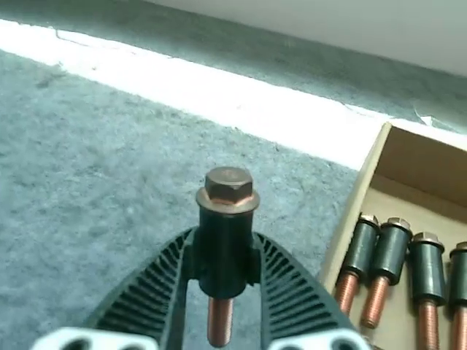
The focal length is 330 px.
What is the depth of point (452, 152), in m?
0.23
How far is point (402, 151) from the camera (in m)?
0.25
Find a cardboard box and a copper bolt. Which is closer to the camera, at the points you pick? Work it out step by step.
Cardboard box: at (412, 175), depth ≈ 25.5 cm
Copper bolt: at (373, 308), depth ≈ 18.7 cm
Compare the depths: 18.7 < 25.5
Closer to the camera: copper bolt
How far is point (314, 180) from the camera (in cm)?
26.3
